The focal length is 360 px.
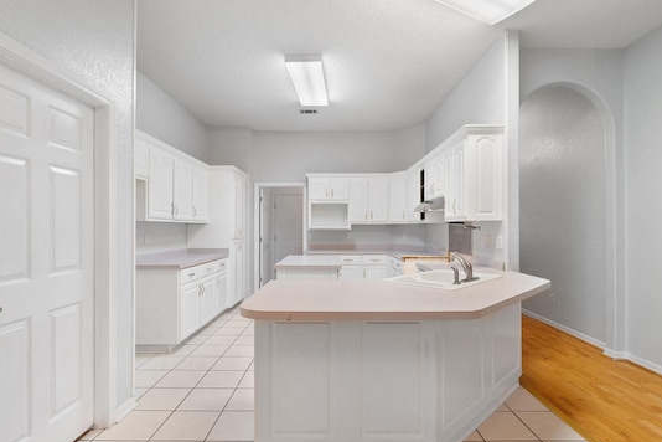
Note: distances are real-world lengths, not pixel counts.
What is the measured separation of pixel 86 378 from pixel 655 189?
4.47 meters

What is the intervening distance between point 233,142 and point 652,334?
5791mm

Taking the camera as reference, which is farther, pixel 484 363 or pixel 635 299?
pixel 635 299

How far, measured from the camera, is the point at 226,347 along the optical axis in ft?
12.3

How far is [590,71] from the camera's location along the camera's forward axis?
335 cm

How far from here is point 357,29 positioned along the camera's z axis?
307 centimetres

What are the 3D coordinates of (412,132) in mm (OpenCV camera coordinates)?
(1390, -1513, 6166)

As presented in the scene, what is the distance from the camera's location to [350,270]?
5.68 meters

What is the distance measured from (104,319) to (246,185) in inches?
153

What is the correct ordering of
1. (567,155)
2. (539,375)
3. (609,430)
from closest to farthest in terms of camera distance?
(609,430) → (539,375) → (567,155)

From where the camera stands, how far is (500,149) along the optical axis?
3.04 metres

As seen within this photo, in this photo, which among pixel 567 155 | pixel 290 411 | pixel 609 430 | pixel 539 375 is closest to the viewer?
pixel 290 411

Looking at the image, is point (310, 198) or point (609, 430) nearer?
point (609, 430)

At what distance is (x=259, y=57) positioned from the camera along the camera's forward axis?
358 cm

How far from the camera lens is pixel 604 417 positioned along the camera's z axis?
2300mm

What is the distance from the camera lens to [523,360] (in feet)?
10.7

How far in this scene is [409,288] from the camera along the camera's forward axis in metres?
2.11

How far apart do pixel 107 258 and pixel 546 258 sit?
4.59m

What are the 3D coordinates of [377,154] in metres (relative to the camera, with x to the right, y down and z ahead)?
(0.82, -1.16, 6.35)

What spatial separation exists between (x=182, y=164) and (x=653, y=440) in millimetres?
4774

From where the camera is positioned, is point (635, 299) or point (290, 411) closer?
point (290, 411)

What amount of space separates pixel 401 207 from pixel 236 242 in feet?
8.70

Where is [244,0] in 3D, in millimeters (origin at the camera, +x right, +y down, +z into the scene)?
(-639, -1632, 2699)
